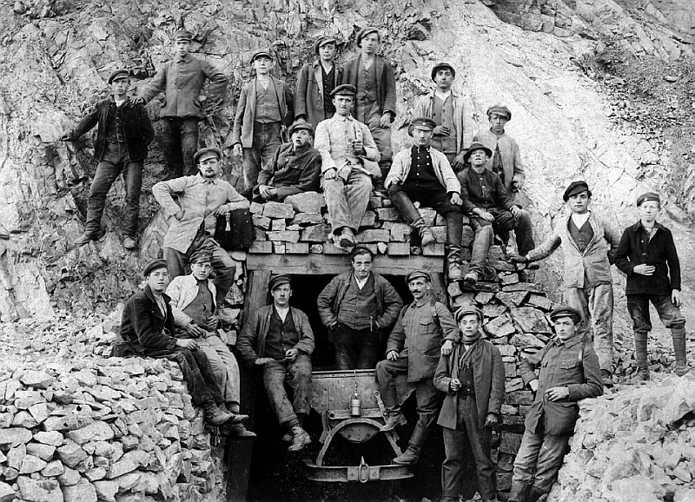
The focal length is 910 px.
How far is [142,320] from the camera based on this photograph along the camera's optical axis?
356 inches

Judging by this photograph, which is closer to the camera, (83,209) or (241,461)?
(241,461)

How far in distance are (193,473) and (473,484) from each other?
12.0 feet

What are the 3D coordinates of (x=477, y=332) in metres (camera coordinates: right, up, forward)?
(1.46, -0.92, 10.22)

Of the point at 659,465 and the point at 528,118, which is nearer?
the point at 659,465

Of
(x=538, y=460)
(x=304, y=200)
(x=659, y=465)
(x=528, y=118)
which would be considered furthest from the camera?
(x=528, y=118)

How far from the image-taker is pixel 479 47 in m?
16.0

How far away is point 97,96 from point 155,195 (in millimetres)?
4224

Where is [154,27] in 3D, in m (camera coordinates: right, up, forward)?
(-3.34, 3.87, 15.66)

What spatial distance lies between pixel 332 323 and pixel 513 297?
235 centimetres

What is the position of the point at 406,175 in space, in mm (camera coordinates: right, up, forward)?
(758, 982, 11711)

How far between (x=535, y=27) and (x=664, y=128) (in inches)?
144

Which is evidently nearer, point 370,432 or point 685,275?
point 370,432

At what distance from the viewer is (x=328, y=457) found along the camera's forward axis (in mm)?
11172

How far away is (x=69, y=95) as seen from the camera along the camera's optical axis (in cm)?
1445

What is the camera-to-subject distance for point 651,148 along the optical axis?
572 inches

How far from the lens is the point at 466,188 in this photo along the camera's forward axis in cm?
1173

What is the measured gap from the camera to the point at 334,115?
40.3ft

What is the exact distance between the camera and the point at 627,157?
1457cm

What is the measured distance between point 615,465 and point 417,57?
31.5ft

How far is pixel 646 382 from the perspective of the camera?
9.84 metres

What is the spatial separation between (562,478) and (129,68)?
983 centimetres

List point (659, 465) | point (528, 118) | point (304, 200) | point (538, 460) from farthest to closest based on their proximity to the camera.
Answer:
point (528, 118) → point (304, 200) → point (538, 460) → point (659, 465)
